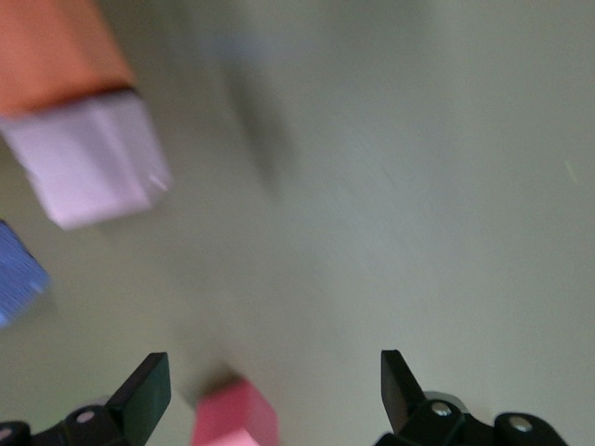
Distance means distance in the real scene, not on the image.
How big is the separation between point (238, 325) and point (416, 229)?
0.184 metres

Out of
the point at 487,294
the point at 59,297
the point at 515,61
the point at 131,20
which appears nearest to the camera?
the point at 131,20

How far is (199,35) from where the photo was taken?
0.242 metres

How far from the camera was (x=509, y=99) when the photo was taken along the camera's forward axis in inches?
10.76

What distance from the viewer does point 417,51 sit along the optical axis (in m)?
0.255

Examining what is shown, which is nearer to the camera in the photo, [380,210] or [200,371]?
[380,210]

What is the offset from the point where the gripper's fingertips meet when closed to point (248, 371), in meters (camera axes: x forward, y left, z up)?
(0.194, 0.040, -0.087)

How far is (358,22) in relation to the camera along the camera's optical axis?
0.246 m

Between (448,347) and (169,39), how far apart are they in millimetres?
369

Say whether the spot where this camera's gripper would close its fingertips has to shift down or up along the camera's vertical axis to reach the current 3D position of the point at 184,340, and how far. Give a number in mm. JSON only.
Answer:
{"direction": "down", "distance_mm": 50}

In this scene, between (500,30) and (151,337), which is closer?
(500,30)

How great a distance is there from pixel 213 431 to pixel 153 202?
0.208 m

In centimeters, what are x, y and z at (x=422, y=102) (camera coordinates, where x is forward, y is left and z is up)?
(27.0, -9.2, 9.2)

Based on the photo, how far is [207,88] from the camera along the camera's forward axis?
255 millimetres

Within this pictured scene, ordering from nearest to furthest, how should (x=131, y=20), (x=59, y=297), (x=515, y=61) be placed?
(x=131, y=20) < (x=515, y=61) < (x=59, y=297)

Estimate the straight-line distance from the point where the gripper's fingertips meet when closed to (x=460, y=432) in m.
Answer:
0.087

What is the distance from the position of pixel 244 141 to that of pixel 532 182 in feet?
0.792

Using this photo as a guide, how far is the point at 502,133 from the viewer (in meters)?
0.283

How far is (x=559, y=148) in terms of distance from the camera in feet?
0.957

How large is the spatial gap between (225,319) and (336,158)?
17.7 centimetres

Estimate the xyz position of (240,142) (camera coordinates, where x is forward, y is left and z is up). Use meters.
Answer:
(0.271, 0.045, 0.062)

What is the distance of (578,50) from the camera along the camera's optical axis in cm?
26.3

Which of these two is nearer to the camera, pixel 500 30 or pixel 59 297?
pixel 500 30

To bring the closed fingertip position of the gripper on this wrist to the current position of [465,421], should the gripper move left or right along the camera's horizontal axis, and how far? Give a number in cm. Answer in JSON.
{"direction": "right", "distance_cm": 5.7}

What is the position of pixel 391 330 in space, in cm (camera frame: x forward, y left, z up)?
(35.1, -9.0, -10.4)

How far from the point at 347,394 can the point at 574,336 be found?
0.245m

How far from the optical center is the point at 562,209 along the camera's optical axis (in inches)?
12.37
